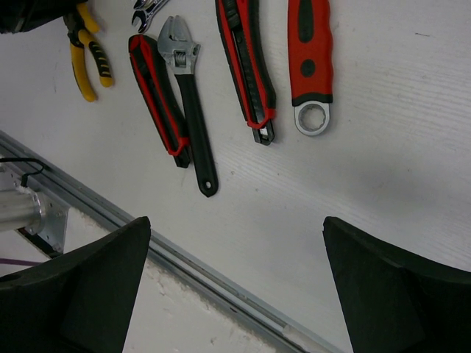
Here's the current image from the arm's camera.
How far back from the lens is the pliers at pixel column 81, row 23? (in millimetres)
around 364 millimeters
Should you shift left or right to be lined up with the adjustable wrench at pixel column 179, row 51?
left
How far must I push the gripper forward so the fingertips line up with the adjustable wrench at pixel column 179, row 51? (in millimetres)
around 214 millimeters
Relative to the hand, does the red handle at pixel column 310, row 34 fall on the left or right?
right
Is the pliers at pixel column 81, row 23 located at the right of the gripper, in this picture? (yes/no)
no
